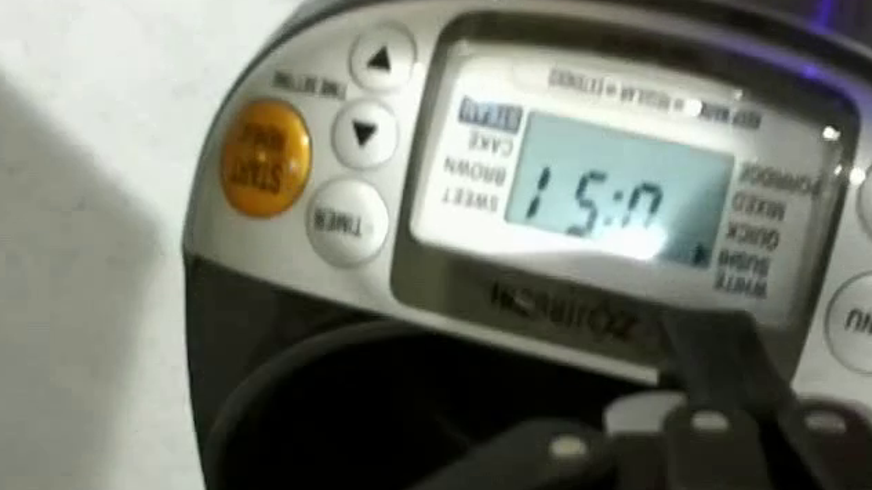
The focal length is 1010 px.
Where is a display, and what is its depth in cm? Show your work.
Position in the image: (614, 188)
Opposite edges: (516, 168), (720, 216)
Apparent size = √((720 − 516)² + (216 − 168)²) = 210 px
Real size ≈ 4.0 cm
Distance = focal length × real size / apparent size = 1010 × 4.0 / 210 = 19.2 cm
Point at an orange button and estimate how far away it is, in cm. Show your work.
Position in the image: (265, 153)
Opposite edges: (260, 217), (270, 99)
Apparent size = √((270 − 260)² + (217 − 99)²) = 118 px
Real size ≈ 2.4 cm
Distance = focal length × real size / apparent size = 1010 × 2.4 / 118 = 20.5 cm
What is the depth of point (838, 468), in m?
0.12
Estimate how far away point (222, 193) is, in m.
0.21
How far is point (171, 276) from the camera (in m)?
0.51
